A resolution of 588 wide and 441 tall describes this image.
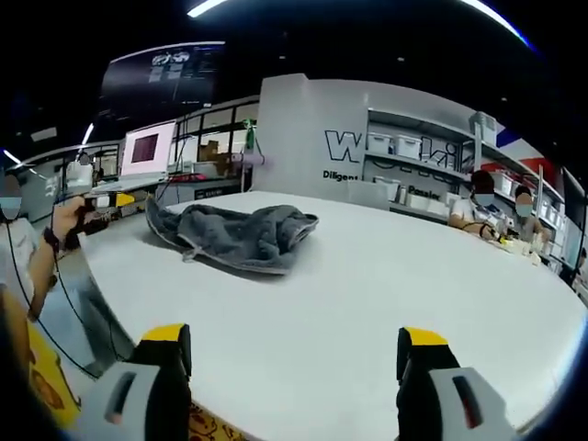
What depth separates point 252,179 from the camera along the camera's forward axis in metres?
3.06

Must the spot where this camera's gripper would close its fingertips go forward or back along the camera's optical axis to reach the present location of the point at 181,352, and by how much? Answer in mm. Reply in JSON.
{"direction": "back", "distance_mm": 59}

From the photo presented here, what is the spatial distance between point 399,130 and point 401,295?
2793 millimetres

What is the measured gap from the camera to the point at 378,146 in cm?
192.2

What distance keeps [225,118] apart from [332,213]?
4029 mm

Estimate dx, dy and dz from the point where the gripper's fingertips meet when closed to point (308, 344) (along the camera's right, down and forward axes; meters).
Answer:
(0.002, 0.055, 0.050)

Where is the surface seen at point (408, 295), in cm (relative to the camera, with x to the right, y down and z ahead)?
(18.5, 9.5, 26.7)

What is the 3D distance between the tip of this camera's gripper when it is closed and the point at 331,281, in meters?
0.18

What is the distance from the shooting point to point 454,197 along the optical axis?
5.630 feet

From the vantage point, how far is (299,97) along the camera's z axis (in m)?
2.42

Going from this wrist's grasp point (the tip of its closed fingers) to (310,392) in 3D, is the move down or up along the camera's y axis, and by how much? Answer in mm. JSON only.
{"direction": "down", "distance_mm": 74}

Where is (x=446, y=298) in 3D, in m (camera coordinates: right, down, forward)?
(0.269, 0.108, 0.252)

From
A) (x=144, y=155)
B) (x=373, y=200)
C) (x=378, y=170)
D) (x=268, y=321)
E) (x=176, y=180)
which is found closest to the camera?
(x=268, y=321)

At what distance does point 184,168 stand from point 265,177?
134.3cm

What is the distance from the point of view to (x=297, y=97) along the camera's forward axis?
243.2 centimetres

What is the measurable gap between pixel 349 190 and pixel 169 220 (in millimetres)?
1397

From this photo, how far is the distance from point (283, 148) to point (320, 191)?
891 mm

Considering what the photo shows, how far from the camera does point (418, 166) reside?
7.256 ft

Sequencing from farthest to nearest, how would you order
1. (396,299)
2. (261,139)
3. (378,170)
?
(261,139) > (378,170) > (396,299)

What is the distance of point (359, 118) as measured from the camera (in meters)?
2.32

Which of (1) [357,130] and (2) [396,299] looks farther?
(1) [357,130]

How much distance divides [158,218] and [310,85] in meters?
3.11

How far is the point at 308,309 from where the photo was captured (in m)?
0.23

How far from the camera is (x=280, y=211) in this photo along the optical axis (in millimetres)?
400

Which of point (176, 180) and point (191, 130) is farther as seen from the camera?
point (191, 130)

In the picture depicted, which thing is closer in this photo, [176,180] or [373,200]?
[373,200]

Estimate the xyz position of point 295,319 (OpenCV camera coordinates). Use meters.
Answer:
(0.000, 0.096, 0.213)
